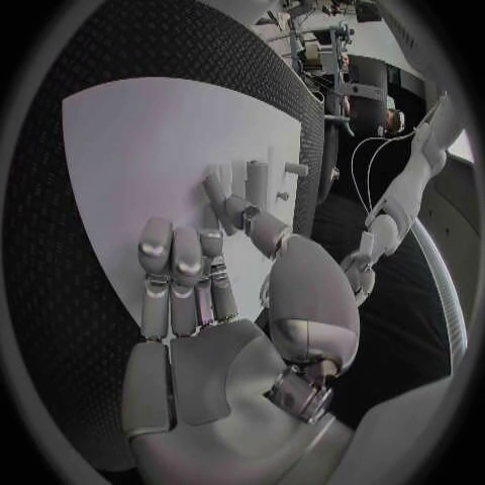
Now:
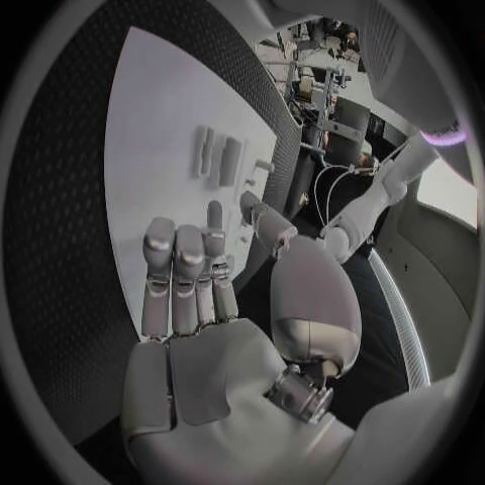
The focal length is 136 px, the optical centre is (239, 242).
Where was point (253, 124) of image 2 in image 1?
[274, 125]
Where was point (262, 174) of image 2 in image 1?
[293, 179]
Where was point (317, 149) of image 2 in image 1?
[341, 117]
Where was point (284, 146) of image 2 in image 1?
[310, 130]
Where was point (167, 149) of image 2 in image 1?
[175, 215]
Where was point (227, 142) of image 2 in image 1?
[249, 170]
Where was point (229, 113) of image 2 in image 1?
[244, 126]
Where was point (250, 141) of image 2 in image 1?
[274, 148]
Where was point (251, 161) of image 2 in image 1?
[279, 170]
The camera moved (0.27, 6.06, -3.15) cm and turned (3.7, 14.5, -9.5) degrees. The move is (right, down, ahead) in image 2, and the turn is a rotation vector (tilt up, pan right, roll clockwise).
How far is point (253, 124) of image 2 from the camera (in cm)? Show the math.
Same point in image 1: (274, 125)
Lens distortion: too large to triangulate
Depth by eye ≈ 23.5 cm
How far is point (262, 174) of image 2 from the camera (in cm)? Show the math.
Same point in image 1: (293, 179)
Lens distortion: too large to triangulate
Depth by eye ≈ 34.4 cm
